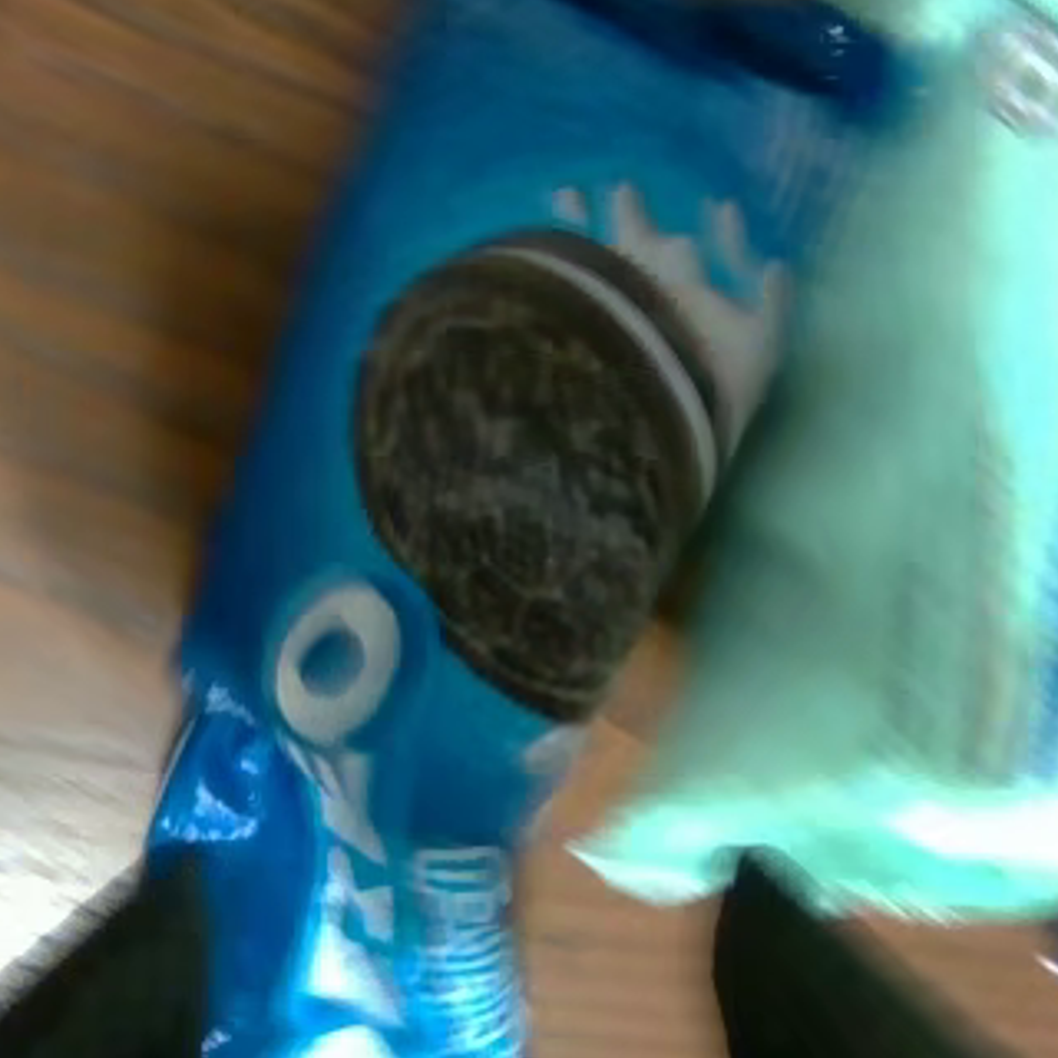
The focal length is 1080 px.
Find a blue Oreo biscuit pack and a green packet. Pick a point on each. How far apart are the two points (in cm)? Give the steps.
Blue Oreo biscuit pack: pixel (530, 352), depth ≈ 10.2 cm
Green packet: pixel (1036, 543), depth ≈ 11.1 cm
Gap across the image ≈ 5.6 cm
Depth gap = 11.1 − 10.2 = 0.9 cm
Distance = √(gap across the image² + depth gap²) = √(5.6² + 0.9²) = 5.7 cm
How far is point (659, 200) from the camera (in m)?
0.105
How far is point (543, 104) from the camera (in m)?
0.106
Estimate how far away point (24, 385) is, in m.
0.131
